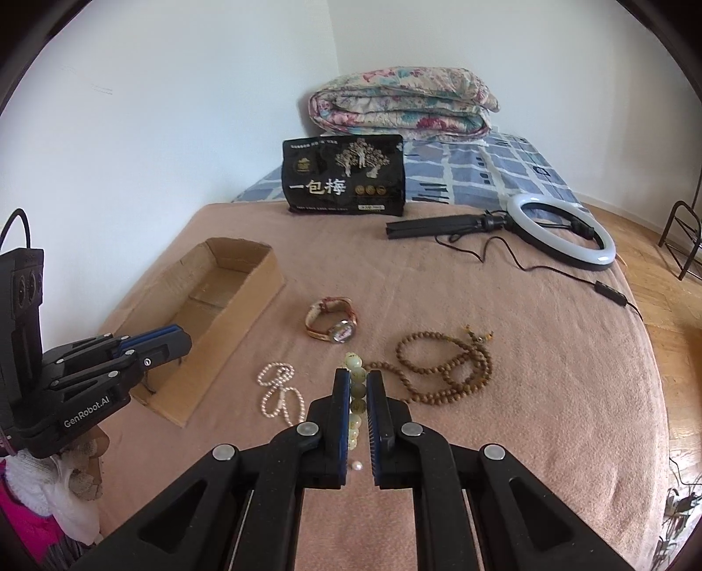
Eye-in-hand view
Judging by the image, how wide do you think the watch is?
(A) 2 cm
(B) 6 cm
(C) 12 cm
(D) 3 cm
B
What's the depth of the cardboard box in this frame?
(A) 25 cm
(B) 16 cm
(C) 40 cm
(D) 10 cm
C
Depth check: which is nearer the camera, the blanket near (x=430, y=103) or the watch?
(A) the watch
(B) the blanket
A
